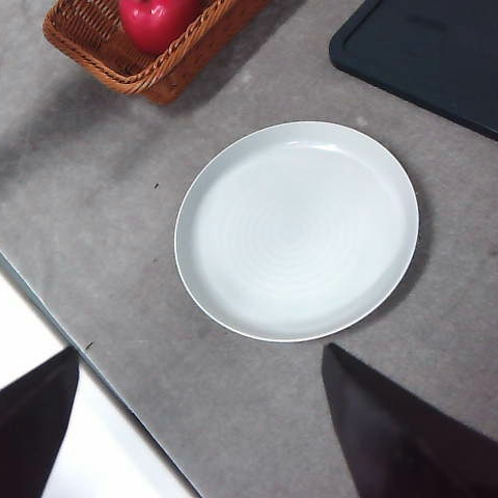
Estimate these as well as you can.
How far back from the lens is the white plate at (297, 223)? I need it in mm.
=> It's roughly 372 millimeters from the lens.
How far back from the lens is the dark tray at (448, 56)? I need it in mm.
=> It's roughly 379 millimeters from the lens.
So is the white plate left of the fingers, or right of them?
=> Hmm, right.
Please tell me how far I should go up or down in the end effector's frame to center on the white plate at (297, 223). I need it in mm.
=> It's 45 millimeters down.
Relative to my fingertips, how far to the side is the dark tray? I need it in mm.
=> That's 200 millimeters to the right.
